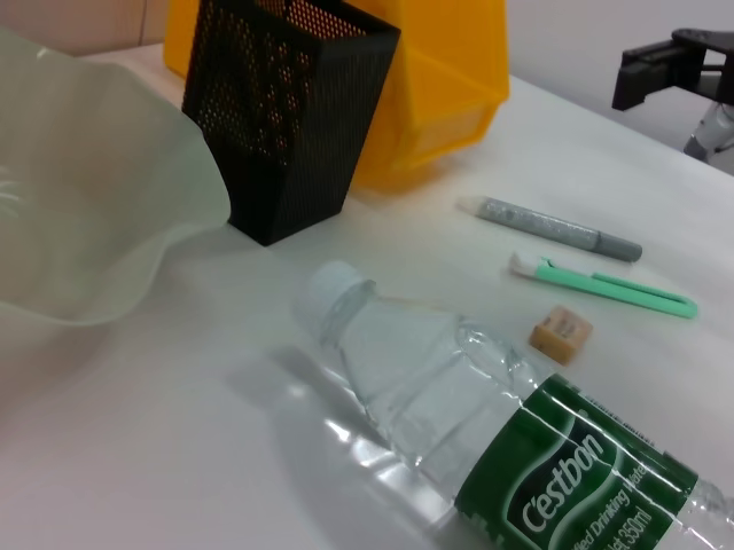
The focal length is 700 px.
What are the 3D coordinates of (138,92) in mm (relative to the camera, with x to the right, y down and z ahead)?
(-103, -87, 330)

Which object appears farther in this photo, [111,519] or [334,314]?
[334,314]

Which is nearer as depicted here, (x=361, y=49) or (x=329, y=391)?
(x=329, y=391)

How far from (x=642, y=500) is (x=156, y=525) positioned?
147 millimetres

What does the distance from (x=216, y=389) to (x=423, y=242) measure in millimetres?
186

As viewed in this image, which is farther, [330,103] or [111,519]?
[330,103]

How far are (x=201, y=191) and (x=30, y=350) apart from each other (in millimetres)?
89

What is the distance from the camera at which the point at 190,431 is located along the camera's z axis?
9.87 inches

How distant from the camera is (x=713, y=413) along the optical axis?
36.3 centimetres

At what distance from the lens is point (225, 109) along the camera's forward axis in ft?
1.123

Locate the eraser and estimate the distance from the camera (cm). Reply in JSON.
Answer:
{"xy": [560, 331], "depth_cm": 35.5}

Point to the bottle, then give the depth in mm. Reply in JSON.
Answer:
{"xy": [492, 424], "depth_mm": 230}

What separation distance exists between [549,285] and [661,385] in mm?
85

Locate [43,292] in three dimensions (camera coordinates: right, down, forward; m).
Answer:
(-0.126, 0.006, 0.280)

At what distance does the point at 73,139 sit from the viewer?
1.095 ft

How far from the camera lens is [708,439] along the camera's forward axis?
1.124 ft

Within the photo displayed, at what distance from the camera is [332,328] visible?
0.873 ft

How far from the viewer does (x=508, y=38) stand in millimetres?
815

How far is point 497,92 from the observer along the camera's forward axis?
49.5 cm
